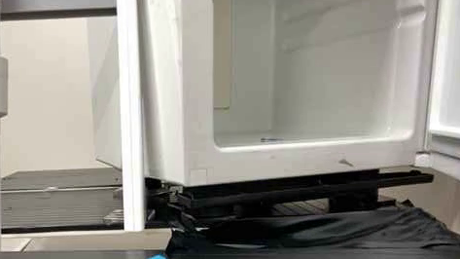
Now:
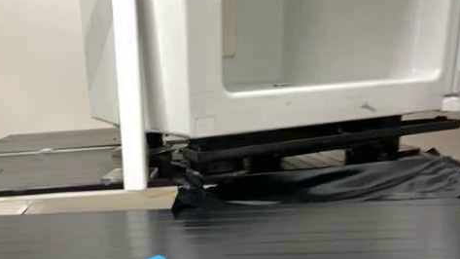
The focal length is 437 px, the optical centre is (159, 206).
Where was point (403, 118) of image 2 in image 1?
[380, 171]
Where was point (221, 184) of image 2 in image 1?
[212, 227]
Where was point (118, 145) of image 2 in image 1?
[119, 186]
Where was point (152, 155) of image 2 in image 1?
[150, 196]
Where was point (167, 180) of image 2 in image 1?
[163, 222]
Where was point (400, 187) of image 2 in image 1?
[374, 235]
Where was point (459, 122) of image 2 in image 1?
[431, 176]
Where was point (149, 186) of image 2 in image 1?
[146, 227]
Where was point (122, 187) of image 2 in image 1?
[122, 228]
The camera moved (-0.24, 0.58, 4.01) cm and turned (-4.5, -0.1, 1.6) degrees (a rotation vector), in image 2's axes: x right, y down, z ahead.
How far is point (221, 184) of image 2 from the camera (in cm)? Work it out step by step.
In image 1: (212, 227)
Lens distortion: small
With the camera's turn undone = (212, 227) rotated by (4.5, 0.1, -1.6) degrees = (213, 191)
Shift in x = 213 - 221 = -8 px, too small to triangulate
Depth ~ 40.9 cm
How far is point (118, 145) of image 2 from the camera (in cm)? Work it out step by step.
In image 1: (119, 186)
Lens distortion: small
With the camera's turn undone = (119, 186) rotated by (4.5, 0.1, -1.6) degrees = (118, 153)
Shift in y = 153 - 145 = 8 px, too small to triangulate
Depth ~ 67.6 cm
